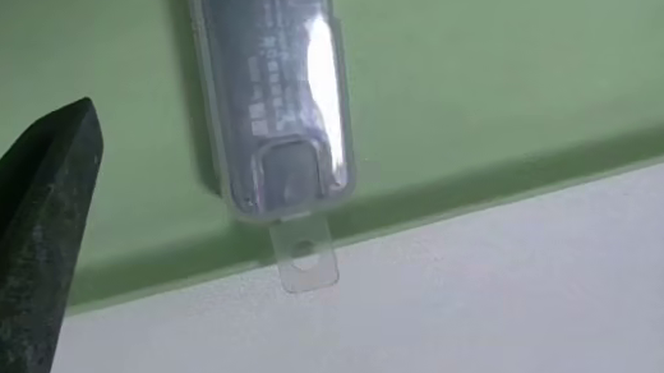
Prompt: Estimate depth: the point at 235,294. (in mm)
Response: 244

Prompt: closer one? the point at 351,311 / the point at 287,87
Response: point at 287,87

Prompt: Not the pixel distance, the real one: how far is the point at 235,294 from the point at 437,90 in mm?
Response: 84

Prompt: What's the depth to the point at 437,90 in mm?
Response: 237

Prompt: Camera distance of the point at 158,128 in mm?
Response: 217

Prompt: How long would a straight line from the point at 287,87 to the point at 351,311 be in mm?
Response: 82

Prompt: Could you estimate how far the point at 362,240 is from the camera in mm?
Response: 232

